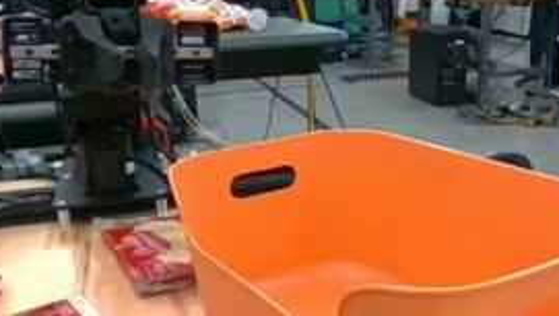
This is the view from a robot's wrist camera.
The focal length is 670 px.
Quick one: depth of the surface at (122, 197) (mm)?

716 millimetres

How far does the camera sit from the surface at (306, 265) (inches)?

21.5 inches

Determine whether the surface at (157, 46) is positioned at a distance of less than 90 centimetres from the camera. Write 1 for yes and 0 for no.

1

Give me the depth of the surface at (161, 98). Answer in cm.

58.0 centimetres

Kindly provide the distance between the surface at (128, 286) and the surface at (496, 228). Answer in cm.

29.6 centimetres

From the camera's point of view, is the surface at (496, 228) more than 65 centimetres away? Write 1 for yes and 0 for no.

0

